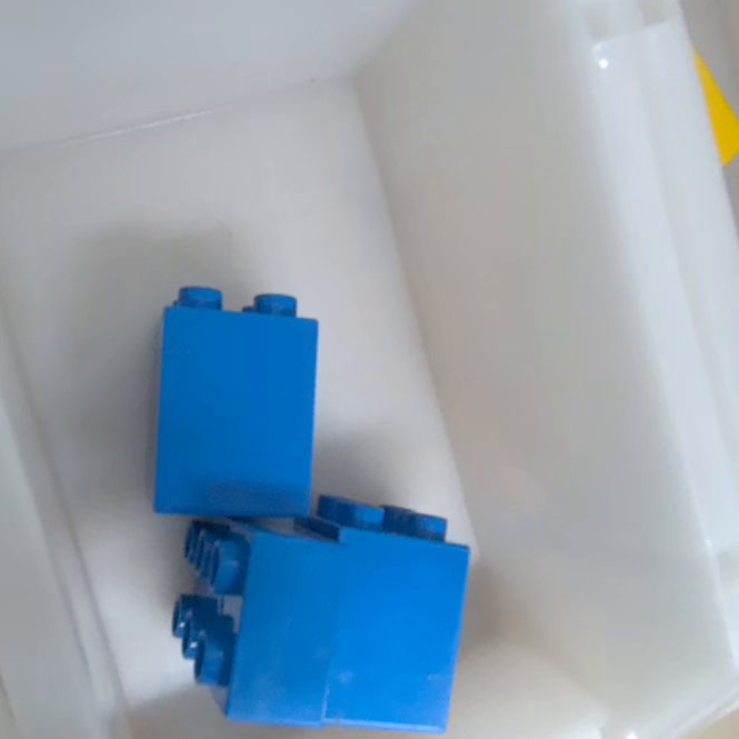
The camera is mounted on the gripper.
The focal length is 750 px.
<question>Scanning upward from the bottom edge of the image, which of the blue brick @ 325,611 or the blue lego @ 236,361 do you hit last?</question>
<answer>The blue lego.</answer>
<question>Which way should the gripper drift, right or left, to steer clear of the blue lego @ 236,361?</question>
<answer>Right.</answer>
<question>If a level laser beam moves upward across the image from its bottom, which of the blue lego @ 236,361 or the blue brick @ 325,611 does it cross first?</question>
<answer>The blue brick.</answer>
